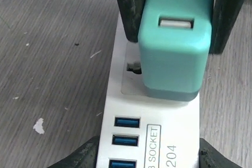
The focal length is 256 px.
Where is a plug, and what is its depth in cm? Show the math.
Location: (175, 42)
Edge pixels: (139, 29), (211, 33)
Apparent span = sqrt((211 - 139)^2 + (33 - 29)^2) = 72 px
Actual span: about 2.5 cm
Distance = focal length * actual span / apparent span = 256 * 2.5 / 72 = 8.9 cm
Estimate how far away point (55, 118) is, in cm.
16.2
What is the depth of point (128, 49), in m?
0.141
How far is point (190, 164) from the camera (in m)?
0.116
